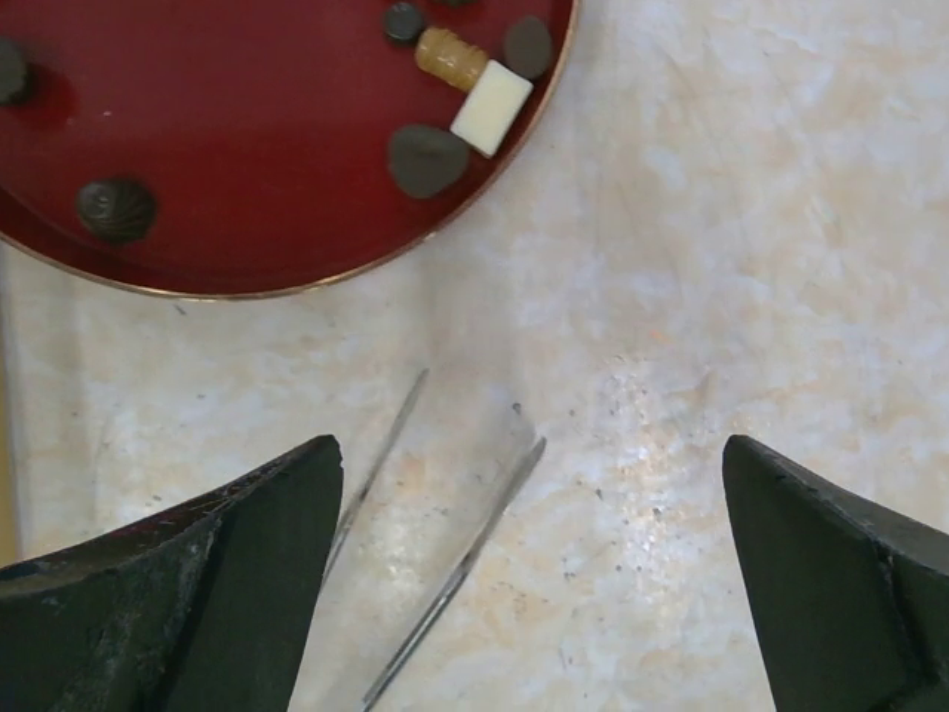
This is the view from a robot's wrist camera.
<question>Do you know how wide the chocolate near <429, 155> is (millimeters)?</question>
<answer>Looks like 34 mm.</answer>
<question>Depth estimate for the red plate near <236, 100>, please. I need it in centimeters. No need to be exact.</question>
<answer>28 cm, roughly.</answer>
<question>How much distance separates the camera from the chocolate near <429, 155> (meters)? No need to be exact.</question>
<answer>It's about 0.27 m away.</answer>
